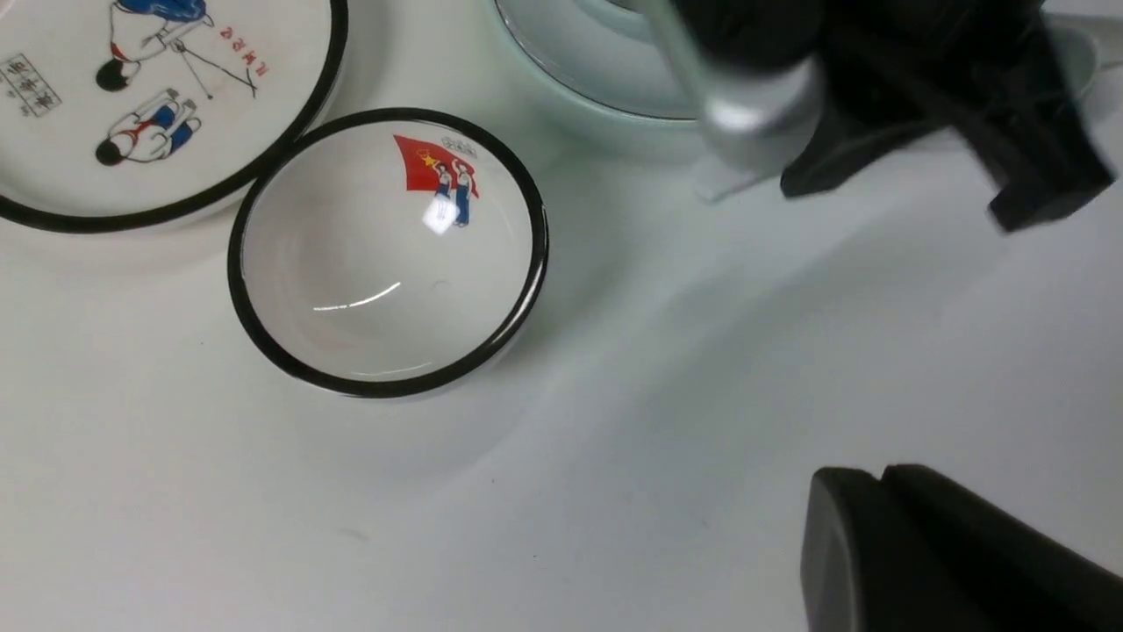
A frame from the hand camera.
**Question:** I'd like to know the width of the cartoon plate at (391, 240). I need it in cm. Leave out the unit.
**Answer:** 11.5

